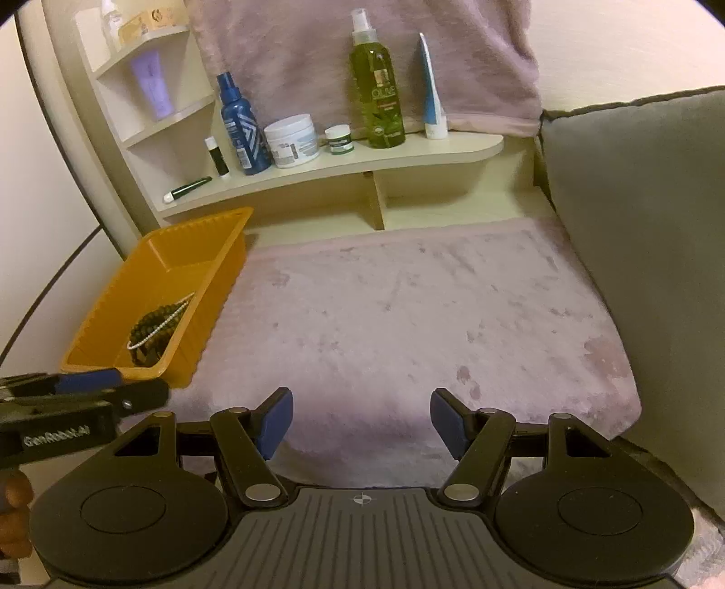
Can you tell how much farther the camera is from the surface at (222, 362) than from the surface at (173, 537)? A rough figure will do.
0.29m
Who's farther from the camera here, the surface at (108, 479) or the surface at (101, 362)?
the surface at (101, 362)
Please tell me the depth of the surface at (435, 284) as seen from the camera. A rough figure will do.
0.35m
